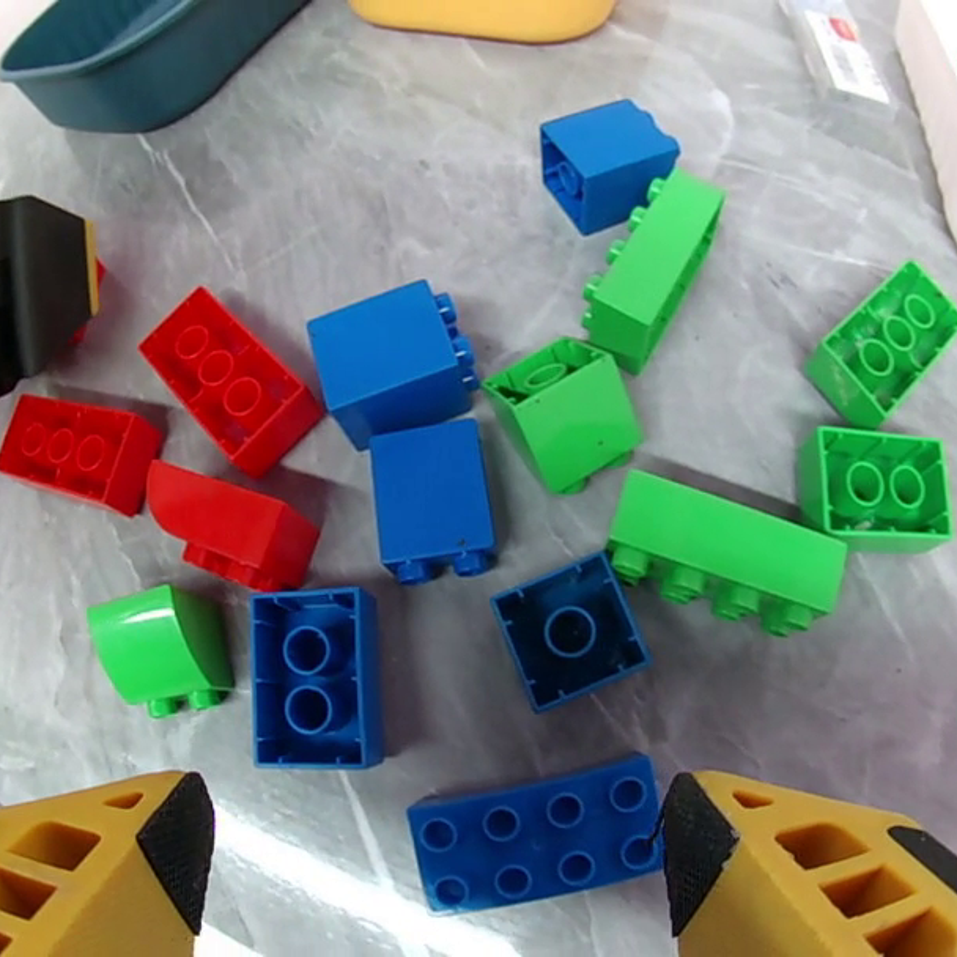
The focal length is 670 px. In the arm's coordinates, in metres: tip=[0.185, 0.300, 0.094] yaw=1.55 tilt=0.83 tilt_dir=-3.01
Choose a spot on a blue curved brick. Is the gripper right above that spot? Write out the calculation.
Blue curved brick: pixel (535, 828)
Where the gripper would land: (492, 764)
Error right in the picture ~ 0.012 m
Error up in the picture ~ -0.016 m
Picture right, in the arm's axes = (cos(yaw), sin(yaw)) = (cos(1.55), sin(1.55)) = (0.021, 1.000)
Picture up, in the arm's axes = (-sin(yaw), cos(yaw)) = (-1.000, 0.021)
Move = error right * picture right + error up * picture up = 0.012 * (0.021, 1.000) + (-0.016) * (-1.000, 0.021) = (0.016, 0.012) m
Target = tip + move = (0.185, 0.300) + (0.016, 0.012) = (0.201, 0.312) m
Length of the move = sqrt(0.016**2 + 0.012**2) = 0.02000 m
Lined up (within 0.02 m)? 0.02000 >= 0.02, so no
